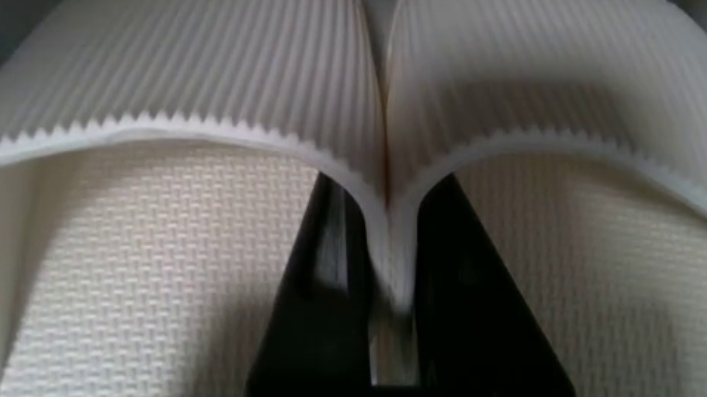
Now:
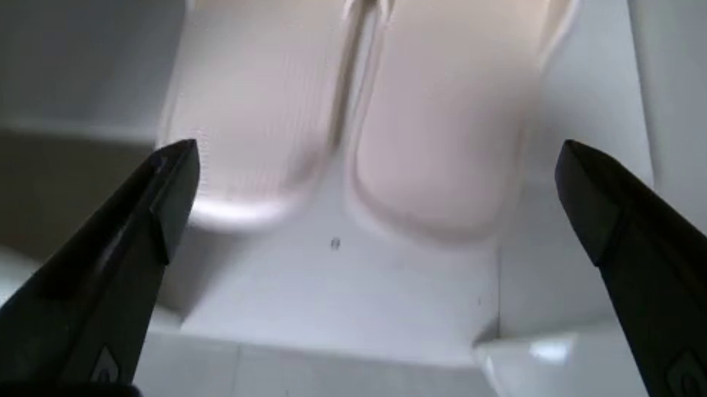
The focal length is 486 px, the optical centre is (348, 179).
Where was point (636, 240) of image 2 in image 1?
on the gripper
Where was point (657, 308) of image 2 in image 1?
on the gripper
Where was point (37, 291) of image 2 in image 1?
on the gripper
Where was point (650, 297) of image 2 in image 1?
on the gripper
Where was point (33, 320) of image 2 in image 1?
on the gripper
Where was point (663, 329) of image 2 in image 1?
on the gripper
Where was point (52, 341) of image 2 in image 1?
on the gripper
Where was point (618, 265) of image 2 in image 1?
on the gripper
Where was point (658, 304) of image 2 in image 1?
on the gripper
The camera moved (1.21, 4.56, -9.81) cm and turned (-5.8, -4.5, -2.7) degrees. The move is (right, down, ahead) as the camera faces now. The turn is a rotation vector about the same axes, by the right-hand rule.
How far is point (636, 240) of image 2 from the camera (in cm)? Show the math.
In image 1: it moves with the camera, so can't triangulate
Depth by eye: about 9.5 cm
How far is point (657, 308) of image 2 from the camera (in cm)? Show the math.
In image 1: it moves with the camera, so can't triangulate
Depth by eye: about 8.9 cm
